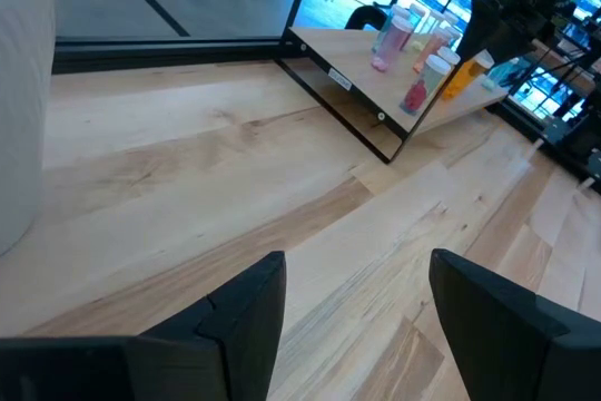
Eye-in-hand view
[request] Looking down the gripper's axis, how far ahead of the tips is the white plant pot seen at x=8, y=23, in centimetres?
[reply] In the gripper's forward direction, the gap from the tips to the white plant pot seen at x=8, y=23 measures 2.9 centimetres.
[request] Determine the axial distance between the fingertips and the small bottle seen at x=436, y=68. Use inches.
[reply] Moving straight along its axis, the tool tip reaches the level of the small bottle seen at x=436, y=68 after 11.7 inches.
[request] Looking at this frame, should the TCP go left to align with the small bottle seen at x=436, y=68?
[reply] No
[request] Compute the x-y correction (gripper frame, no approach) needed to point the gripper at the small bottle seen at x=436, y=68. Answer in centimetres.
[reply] The alignment correction needed for the small bottle seen at x=436, y=68 in the gripper frame is 10.3 centimetres right and 6.1 centimetres up.
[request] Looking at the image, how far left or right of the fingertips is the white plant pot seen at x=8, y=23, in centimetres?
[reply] The lateral offset of the white plant pot seen at x=8, y=23 from the gripper fingertips is 11.1 centimetres left.
